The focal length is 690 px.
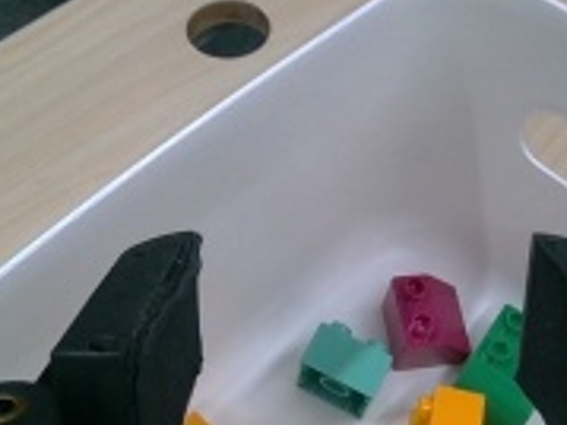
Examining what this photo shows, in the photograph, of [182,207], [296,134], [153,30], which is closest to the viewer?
[182,207]

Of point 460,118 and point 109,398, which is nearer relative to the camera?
point 109,398

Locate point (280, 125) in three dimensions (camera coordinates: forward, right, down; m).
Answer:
(0.210, -0.001, -0.026)

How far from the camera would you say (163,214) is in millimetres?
193

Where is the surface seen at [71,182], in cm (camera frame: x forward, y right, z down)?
(35.4, -10.7, -1.5)

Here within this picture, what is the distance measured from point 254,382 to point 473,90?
147mm

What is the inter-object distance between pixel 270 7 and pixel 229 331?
9.01 inches

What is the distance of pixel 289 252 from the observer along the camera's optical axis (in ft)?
0.896

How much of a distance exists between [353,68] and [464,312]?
0.137m

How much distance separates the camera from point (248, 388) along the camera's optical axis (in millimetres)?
287

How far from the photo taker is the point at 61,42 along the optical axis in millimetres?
407

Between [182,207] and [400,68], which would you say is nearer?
[182,207]

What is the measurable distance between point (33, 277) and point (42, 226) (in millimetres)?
182

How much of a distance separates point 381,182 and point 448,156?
0.029 metres

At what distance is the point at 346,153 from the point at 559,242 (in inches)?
6.12

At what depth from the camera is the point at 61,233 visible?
166 millimetres

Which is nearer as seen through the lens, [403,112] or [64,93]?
[403,112]

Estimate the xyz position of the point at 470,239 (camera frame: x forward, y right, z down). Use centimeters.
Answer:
(30.3, 8.3, 1.2)

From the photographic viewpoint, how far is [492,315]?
0.302 m

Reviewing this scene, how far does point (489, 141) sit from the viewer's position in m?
0.260

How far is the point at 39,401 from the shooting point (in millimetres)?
70

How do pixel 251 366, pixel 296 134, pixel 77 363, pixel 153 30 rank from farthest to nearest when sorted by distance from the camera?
pixel 153 30
pixel 251 366
pixel 296 134
pixel 77 363

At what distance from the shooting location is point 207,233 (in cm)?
21.7
